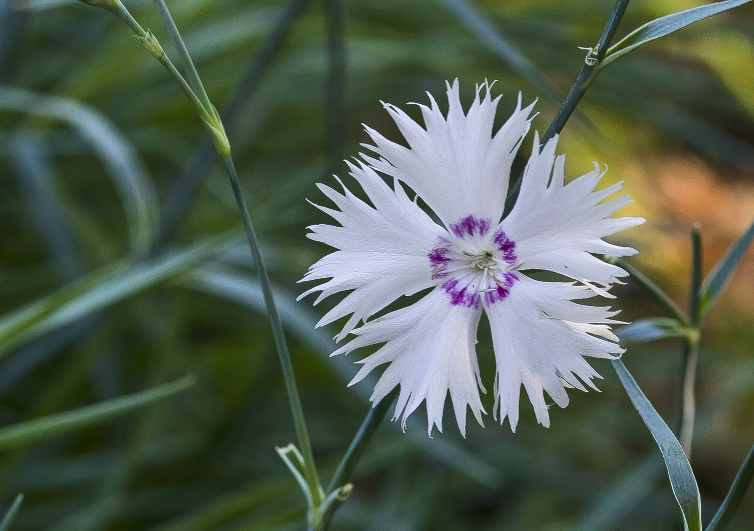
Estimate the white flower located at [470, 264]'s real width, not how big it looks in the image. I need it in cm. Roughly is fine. ~3 centimetres
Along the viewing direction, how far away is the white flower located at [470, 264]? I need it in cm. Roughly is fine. ~9 centimetres
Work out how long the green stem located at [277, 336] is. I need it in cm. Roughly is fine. ~3 centimetres
